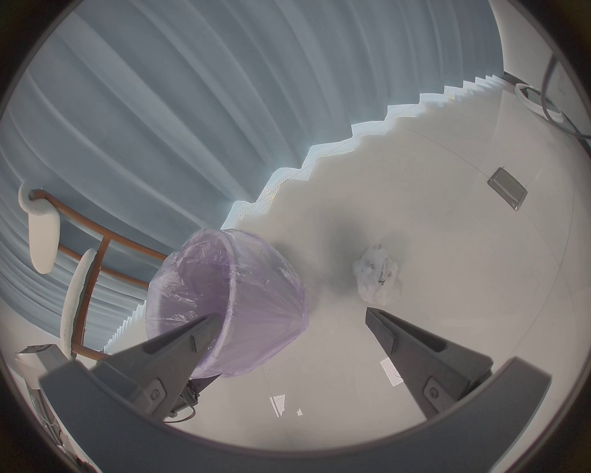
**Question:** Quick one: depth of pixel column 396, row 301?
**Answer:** 27.5 centimeters

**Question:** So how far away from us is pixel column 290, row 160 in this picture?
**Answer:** 54.6 centimeters

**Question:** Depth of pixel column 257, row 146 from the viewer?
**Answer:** 51.3 centimeters

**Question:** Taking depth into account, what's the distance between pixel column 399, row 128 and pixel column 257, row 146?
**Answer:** 55.0 centimeters

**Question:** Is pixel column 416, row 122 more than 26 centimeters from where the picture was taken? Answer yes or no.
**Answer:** Yes

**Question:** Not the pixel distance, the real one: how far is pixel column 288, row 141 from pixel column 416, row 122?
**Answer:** 51.8 centimeters

